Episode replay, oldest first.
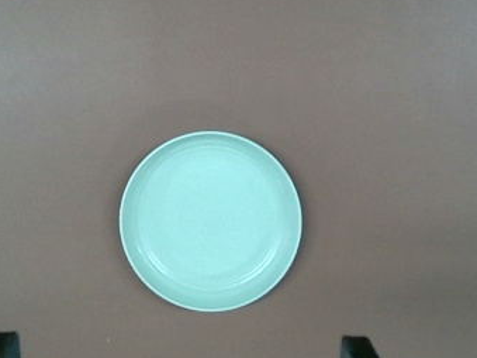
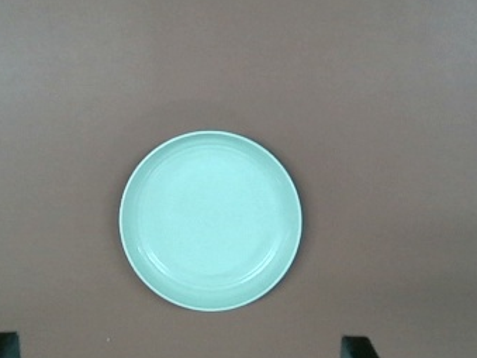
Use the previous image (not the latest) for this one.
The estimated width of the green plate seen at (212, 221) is 7.9 in.
